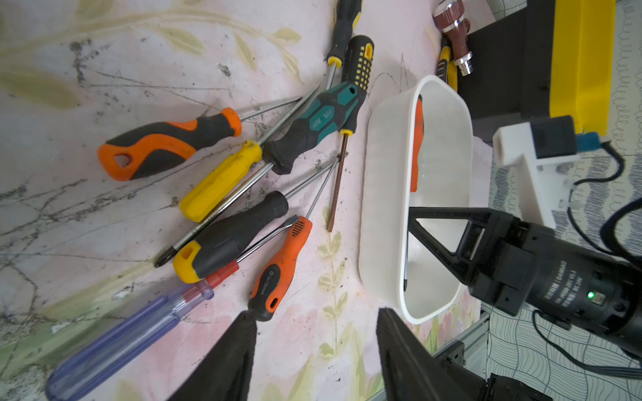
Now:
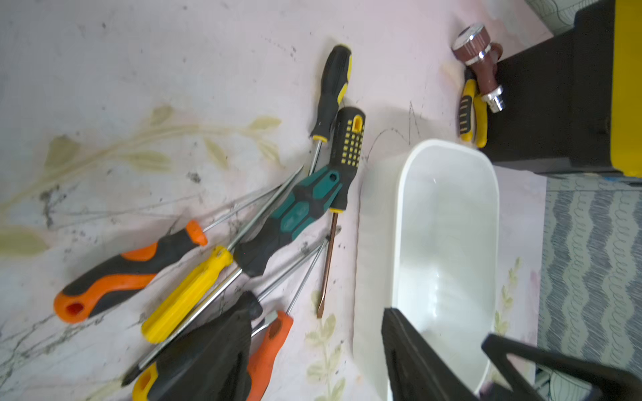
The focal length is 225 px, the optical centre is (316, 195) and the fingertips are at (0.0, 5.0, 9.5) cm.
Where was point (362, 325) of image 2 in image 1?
[369, 240]
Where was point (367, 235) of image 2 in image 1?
[374, 161]
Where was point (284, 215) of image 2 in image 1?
[312, 116]
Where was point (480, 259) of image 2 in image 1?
[456, 191]
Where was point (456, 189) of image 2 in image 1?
[443, 127]
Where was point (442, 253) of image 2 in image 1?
[425, 191]
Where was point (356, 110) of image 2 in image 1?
[367, 38]
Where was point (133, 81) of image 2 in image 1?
out of view
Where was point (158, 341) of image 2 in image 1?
[196, 220]
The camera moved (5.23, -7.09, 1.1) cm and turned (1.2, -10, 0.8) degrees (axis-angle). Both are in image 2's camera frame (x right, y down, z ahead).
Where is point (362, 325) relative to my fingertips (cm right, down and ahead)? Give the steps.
Match in image 1: (369, 240)
Lens distortion: small
With the camera's turn undone = (369, 240) rotated by (-1.2, 10, -0.8) degrees = (414, 247)
Parallax in y = 247 − 325 = -78 px
Pixels from centre = 247 − 195 = 52 px
Depth = (focal length × move down − pixels from centre × move ahead) ÷ parallax = (225 × (-7.09) − 52 × 1.1) ÷ (-78) = (-1595.25 − 57.2) ÷ (-78) = -1652.45 ÷ (-78) = 21.2 cm
Right of the camera ≈ 4.3 cm
Down from the camera ≈ 11.5 cm
From the fingertips = (right, down, depth) − fingertips = (4.3, 11.5, 21.2) − (0.0, 5.0, 9.5) = (4.3, 6.5, 11.7) cm
Between the fingers? no
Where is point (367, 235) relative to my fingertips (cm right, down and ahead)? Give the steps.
Match in image 1: (374, 161)
Lens distortion: small
With the camera's turn undone = (374, 161) rotated by (-1.2, 10, -0.8) degrees = (418, 163)
Parallax in y = 163 − 235 = -72 px
Pixels from centre = 163 − 195 = -32 px
Depth = (focal length × move down − pixels from centre × move ahead) ÷ parallax = (225 × (-7.09) − (-32) × 1.1) ÷ (-72) = (-1595.25 − (-35.2)) ÷ (-72) = -1560.05 ÷ (-72) = 21.7 cm
Right of the camera ≈ 4.9 cm
Down from the camera ≈ 3.6 cm
From the fingertips = (right, down, depth) − fingertips = (4.9, 3.6, 21.7) − (0.0, 5.0, 9.5) = (4.9, -1.4, 12.2) cm
Between the fingers? no
